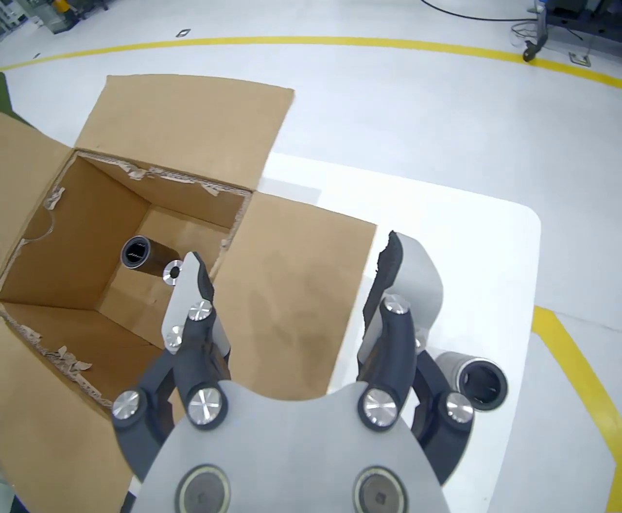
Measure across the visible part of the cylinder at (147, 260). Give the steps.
Actual size: about 4.7 cm
Edges: (143, 271), (155, 241)
Size in the image = sqrt((155 - 143)^2 + (271 - 241)^2) = 32 px
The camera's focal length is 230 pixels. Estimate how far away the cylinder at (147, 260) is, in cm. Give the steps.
Depth = focal length * actual size / size in the image = 230 * 4.7 / 32 = 33.8 cm
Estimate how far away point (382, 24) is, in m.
1.547
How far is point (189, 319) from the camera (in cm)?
8.2
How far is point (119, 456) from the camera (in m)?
0.165
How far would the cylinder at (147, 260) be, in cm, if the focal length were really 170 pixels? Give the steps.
Depth = focal length * actual size / size in the image = 170 * 4.7 / 32 = 25.0 cm
